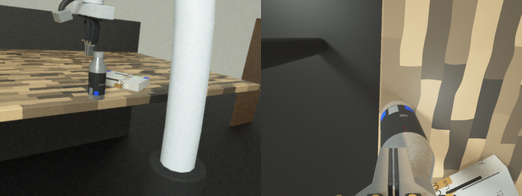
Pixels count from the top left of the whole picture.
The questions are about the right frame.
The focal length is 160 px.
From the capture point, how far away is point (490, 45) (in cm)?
20.9

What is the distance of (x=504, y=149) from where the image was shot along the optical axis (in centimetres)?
27.3

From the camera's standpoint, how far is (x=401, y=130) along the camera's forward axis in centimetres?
15.5

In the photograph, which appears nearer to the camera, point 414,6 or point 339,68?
point 414,6

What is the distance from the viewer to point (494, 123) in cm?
25.3

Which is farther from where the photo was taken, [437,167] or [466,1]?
[437,167]

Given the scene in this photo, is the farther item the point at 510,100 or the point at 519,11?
the point at 510,100

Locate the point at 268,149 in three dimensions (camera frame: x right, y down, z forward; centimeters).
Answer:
(-91.0, 37.8, 118.2)

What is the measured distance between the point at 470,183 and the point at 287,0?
113.3 centimetres

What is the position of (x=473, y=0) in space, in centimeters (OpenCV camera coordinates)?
(9.7, -11.6, 18.9)

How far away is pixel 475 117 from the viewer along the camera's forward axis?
247 millimetres

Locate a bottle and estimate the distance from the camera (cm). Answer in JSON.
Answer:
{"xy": [410, 136], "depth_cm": 14.5}

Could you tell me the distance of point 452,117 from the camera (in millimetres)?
244

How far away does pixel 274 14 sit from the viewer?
2.892 ft

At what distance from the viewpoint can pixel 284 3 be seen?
0.866 m

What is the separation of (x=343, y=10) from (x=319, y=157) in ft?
3.456

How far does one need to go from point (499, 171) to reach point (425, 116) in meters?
0.149

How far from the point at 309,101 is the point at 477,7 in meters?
1.105
